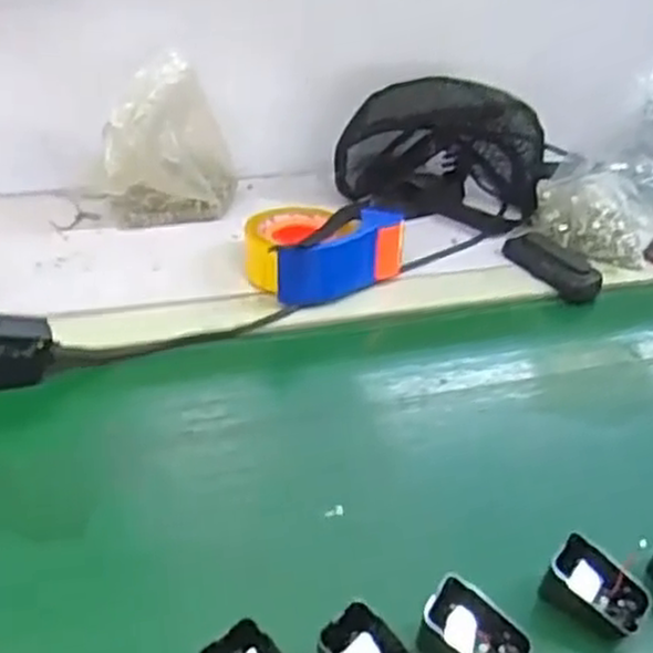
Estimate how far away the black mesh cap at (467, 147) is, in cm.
99.2
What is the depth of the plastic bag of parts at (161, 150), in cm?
87.8
